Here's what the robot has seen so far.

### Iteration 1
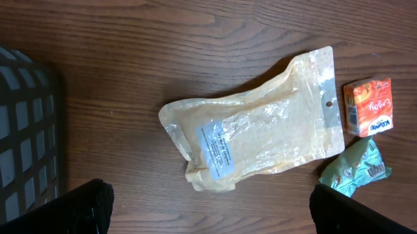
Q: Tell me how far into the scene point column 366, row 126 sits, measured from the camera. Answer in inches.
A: 11.4 in
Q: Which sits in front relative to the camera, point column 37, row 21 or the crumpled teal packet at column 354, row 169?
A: point column 37, row 21
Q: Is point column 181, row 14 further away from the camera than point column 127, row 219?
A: no

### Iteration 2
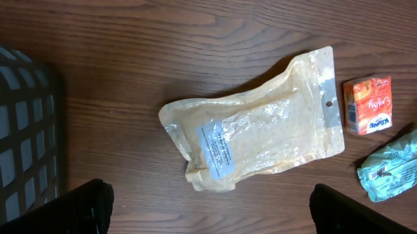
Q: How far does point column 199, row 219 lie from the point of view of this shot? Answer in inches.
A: 12.8 in

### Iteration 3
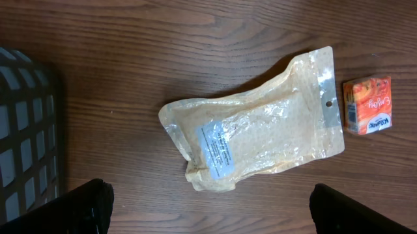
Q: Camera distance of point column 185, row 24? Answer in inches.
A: 10.2 in
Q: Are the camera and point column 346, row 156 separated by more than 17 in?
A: no
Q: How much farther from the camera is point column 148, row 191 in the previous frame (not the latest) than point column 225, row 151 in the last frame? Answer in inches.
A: 1.7 in

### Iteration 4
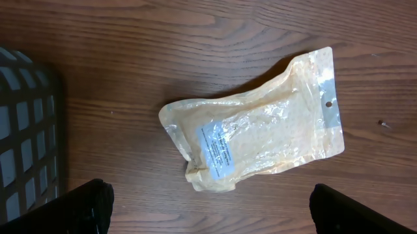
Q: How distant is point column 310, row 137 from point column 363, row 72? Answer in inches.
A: 4.9 in
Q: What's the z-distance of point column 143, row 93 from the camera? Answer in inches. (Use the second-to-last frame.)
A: 10.7 in
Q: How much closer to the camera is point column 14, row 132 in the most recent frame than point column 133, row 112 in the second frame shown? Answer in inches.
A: 4.5 in
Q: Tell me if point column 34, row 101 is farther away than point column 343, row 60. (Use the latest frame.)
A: no
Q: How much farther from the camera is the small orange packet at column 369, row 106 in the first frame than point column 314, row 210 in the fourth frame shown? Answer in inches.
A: 7.5 in
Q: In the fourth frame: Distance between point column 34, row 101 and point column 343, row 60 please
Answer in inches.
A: 14.5 in
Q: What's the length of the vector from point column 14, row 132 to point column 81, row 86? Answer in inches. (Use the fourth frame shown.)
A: 4.4 in
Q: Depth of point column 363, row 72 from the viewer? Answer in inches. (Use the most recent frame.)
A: 11.9 in
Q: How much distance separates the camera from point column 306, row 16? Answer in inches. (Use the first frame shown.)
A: 10.8 in
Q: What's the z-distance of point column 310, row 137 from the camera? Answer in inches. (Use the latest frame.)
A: 11.6 in
